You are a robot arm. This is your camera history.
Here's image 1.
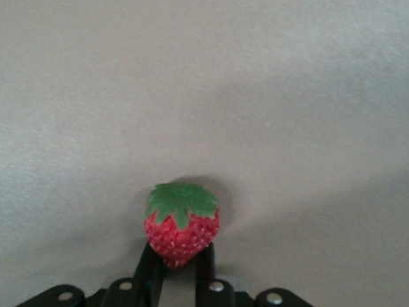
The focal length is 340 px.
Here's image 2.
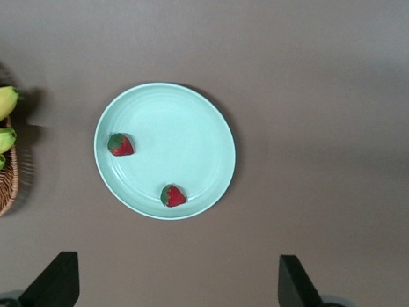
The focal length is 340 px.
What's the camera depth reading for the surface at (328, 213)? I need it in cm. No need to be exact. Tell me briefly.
49 centimeters from the camera.

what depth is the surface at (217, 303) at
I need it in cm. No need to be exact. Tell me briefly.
Around 57 centimeters.

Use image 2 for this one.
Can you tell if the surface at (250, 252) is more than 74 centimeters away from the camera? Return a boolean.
False

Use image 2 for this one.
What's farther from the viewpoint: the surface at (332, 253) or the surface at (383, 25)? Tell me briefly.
Farther: the surface at (332, 253)

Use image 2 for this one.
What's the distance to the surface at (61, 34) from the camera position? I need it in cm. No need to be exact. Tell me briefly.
46 centimeters from the camera.

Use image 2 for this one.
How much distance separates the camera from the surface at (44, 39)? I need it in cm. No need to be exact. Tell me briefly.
About 46 centimeters.

